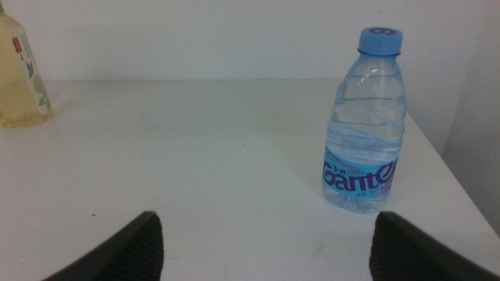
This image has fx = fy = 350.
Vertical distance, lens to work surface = 24cm.
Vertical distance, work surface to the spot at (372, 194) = 3cm.
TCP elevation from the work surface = 15cm.
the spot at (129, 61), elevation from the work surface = 3cm.
